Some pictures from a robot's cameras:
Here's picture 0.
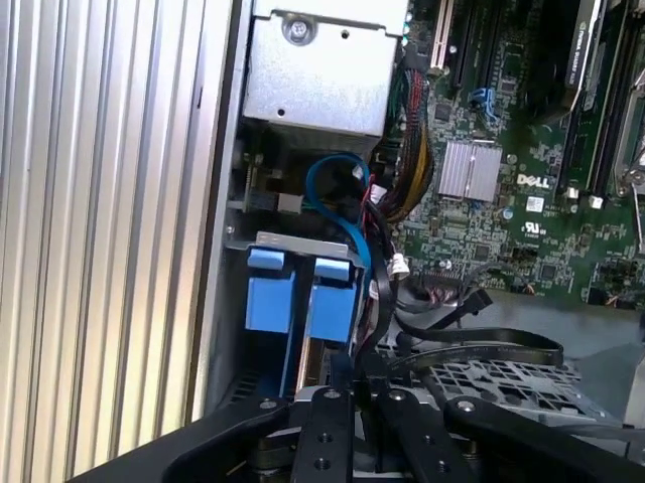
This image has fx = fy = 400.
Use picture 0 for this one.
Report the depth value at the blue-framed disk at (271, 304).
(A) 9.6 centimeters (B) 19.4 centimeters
(B) 19.4 centimeters

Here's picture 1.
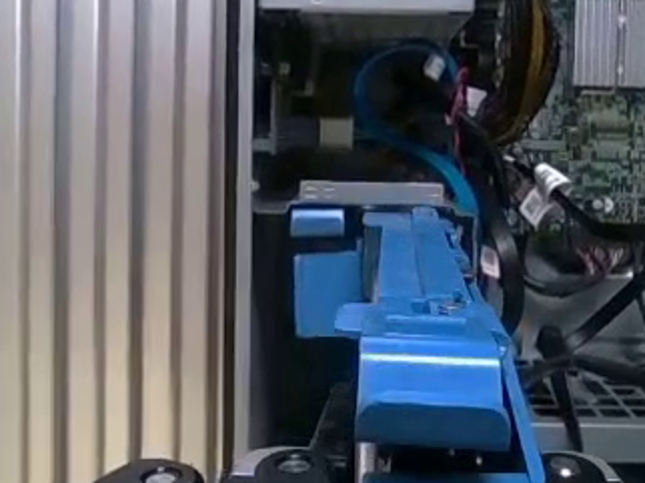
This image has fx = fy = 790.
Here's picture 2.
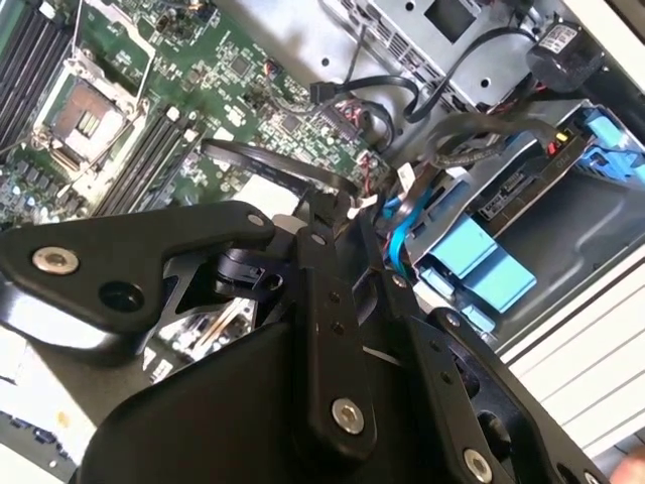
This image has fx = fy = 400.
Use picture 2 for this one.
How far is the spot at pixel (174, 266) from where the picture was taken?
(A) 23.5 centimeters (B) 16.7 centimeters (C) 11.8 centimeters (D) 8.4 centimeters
(D) 8.4 centimeters

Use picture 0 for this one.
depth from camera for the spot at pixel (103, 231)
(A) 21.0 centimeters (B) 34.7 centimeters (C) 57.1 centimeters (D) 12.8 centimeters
(B) 34.7 centimeters

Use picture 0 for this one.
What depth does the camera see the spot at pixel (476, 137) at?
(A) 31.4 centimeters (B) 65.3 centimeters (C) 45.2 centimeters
(A) 31.4 centimeters

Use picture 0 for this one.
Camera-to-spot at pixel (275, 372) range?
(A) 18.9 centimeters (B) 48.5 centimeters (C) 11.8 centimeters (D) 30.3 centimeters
(D) 30.3 centimeters

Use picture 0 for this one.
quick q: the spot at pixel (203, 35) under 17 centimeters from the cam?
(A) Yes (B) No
(B) No

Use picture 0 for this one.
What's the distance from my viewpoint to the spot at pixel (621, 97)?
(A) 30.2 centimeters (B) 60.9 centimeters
(A) 30.2 centimeters

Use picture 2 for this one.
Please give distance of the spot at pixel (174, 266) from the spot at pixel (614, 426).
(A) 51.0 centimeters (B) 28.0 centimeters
(A) 51.0 centimeters

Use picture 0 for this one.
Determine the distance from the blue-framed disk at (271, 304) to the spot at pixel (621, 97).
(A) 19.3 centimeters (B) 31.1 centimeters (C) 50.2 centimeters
(B) 31.1 centimeters

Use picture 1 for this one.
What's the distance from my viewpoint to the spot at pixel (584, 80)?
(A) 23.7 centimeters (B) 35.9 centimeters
(B) 35.9 centimeters

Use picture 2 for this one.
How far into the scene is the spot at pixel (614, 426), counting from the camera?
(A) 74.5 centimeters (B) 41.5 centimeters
(B) 41.5 centimeters

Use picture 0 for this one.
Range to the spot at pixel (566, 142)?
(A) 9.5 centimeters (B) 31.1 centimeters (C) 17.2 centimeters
(B) 31.1 centimeters

